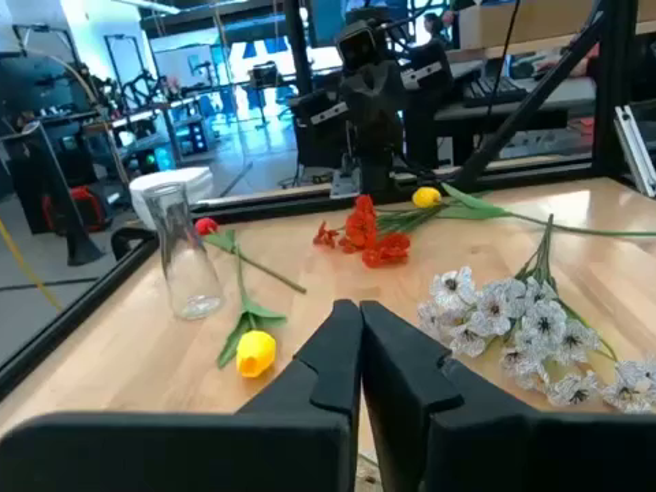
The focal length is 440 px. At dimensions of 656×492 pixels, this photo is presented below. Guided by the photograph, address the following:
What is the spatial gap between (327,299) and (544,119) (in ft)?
2.842

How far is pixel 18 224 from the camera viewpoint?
5.021 meters

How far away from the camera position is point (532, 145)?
104.8 cm

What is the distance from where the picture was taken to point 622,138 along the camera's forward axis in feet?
2.244

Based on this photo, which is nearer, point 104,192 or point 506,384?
point 506,384

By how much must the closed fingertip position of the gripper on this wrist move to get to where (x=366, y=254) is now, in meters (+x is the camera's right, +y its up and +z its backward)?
(0.040, 0.009, -0.449)

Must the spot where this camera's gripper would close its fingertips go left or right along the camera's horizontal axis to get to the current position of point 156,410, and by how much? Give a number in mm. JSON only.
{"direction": "left", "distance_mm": 147}

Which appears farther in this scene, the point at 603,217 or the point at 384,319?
the point at 603,217

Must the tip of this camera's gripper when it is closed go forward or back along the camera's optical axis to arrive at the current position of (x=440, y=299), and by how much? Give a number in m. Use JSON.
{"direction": "forward", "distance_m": 0.227}

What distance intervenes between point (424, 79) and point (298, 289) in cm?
30.2

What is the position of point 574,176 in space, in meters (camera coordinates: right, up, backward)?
(0.412, 0.115, -0.742)

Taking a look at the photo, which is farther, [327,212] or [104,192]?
[104,192]

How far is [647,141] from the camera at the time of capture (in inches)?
30.13

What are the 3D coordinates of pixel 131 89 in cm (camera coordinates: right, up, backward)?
(-212.3, 169.2, -475.3)

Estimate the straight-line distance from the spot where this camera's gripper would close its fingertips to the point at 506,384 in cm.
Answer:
25.8

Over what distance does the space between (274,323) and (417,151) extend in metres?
0.909

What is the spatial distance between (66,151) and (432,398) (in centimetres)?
522.7

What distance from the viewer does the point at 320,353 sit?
0.253 feet

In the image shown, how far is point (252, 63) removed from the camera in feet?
15.766

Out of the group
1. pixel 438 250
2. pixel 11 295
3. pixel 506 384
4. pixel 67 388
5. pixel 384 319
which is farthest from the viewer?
pixel 11 295

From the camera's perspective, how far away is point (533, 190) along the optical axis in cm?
72.4

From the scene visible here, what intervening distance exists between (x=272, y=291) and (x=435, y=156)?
0.851m

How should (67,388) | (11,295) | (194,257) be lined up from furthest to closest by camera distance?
(11,295)
(194,257)
(67,388)

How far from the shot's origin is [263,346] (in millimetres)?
365

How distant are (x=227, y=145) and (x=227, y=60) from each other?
35.75 inches

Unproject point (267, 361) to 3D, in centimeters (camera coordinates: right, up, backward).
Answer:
(-5.1, -9.6, -36.7)

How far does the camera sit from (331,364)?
7.3cm
